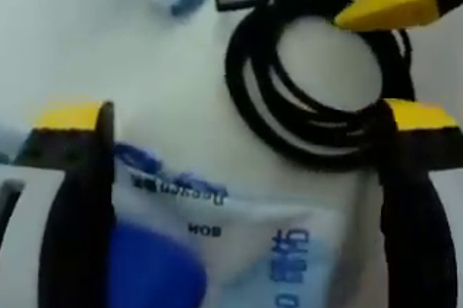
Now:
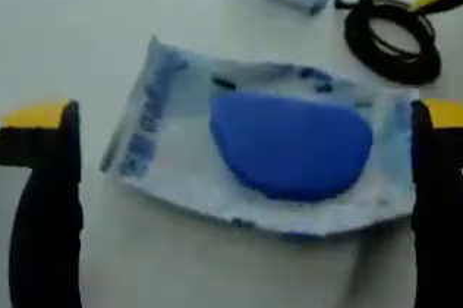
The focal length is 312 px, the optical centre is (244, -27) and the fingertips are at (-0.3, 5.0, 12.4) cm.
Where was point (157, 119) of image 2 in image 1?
out of view
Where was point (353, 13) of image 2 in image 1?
[250, 19]
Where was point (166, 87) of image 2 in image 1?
out of view
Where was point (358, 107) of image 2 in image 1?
[194, 234]
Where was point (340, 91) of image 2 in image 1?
[168, 198]
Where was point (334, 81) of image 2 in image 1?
[161, 175]
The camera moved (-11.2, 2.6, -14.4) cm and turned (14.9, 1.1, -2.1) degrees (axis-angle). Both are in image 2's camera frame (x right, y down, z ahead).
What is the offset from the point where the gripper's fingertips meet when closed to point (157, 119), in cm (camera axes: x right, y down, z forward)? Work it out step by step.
Same point in image 1: out of view, so can't triangulate
Depth by eye ≈ 17.1 cm
Right of the camera ≈ -5.3 cm
Down from the camera ≈ 8.9 cm
From the fingertips = (right, down, depth) − fingertips = (-5.3, 8.9, 17.1) − (-0.3, 5.0, 12.4) = (-5.0, 3.9, 4.7) cm
If I closed now, would that point be between the fingertips? no
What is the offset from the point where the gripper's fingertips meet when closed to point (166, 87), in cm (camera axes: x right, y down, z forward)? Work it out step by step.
Same point in image 1: out of view, so can't triangulate
Depth by eye ≈ 18.8 cm
Right of the camera ≈ -5.0 cm
Down from the camera ≈ 7.4 cm
From the fingertips = (right, down, depth) − fingertips = (-5.0, 7.4, 18.8) − (-0.3, 5.0, 12.4) = (-4.7, 2.4, 6.4) cm
If I closed now, would that point be between the fingertips? no
